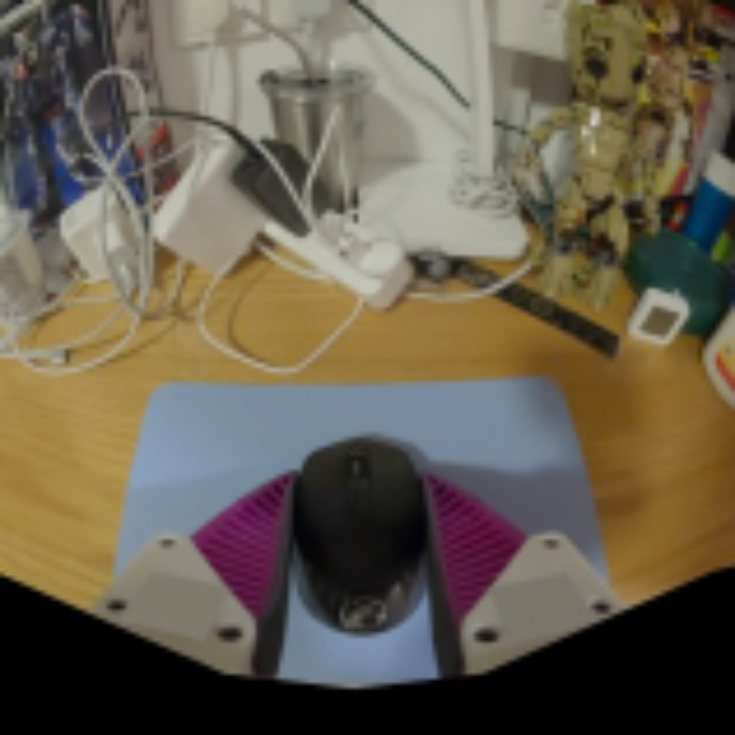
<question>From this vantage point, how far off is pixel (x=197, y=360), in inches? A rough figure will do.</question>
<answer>10 inches.</answer>
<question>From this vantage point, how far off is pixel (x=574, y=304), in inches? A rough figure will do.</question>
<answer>12 inches.</answer>
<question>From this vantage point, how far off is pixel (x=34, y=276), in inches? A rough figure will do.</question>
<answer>11 inches.</answer>
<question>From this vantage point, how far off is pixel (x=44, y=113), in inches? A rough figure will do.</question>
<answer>9 inches.</answer>
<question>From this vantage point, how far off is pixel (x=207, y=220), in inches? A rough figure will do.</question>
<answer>10 inches.</answer>
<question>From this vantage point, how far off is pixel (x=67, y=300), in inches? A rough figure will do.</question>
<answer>11 inches.</answer>
